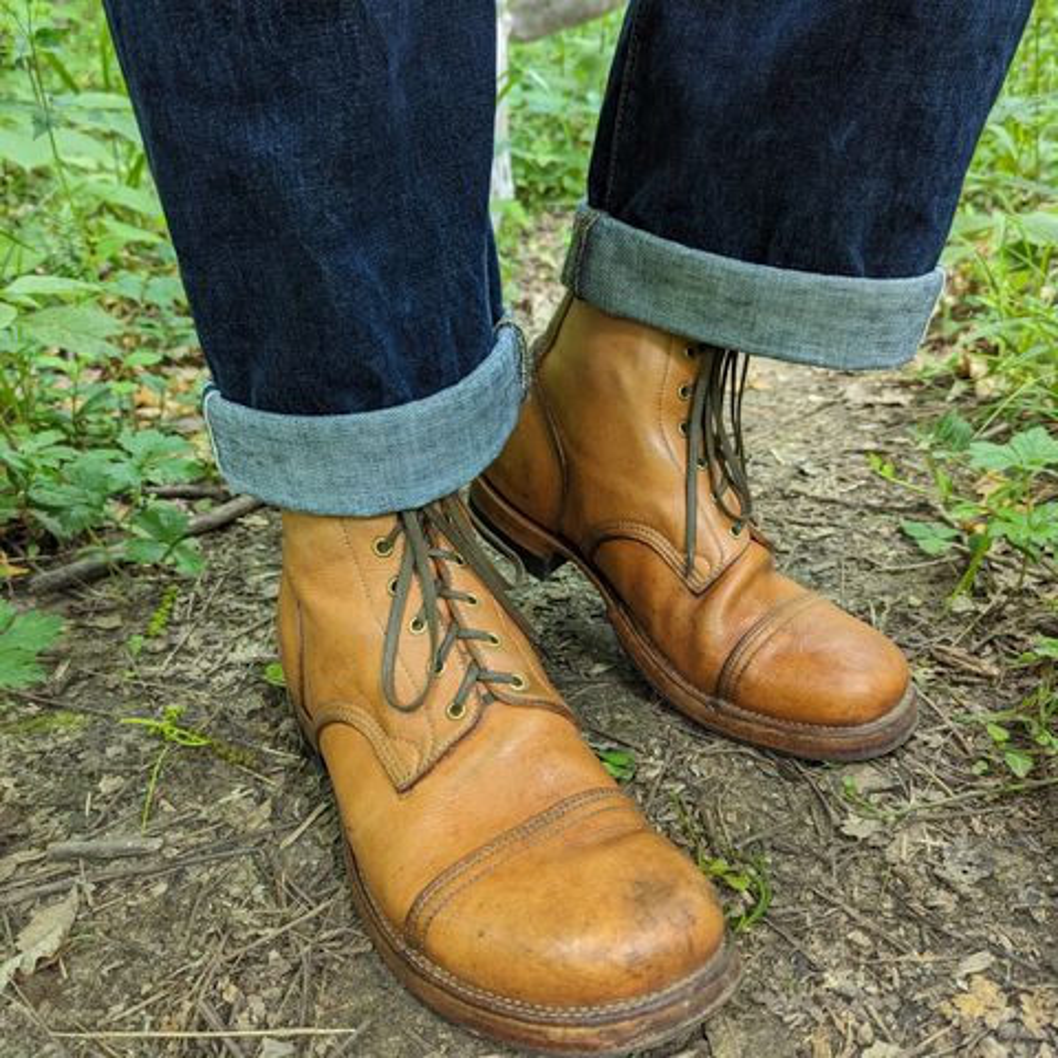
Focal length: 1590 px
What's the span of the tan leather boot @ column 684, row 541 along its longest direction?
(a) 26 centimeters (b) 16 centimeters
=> a
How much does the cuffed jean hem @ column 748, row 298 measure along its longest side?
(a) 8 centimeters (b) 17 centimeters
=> b
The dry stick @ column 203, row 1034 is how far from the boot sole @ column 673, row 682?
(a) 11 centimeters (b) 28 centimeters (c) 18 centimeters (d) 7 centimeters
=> b
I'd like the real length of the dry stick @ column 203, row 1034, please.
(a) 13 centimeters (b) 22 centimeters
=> a
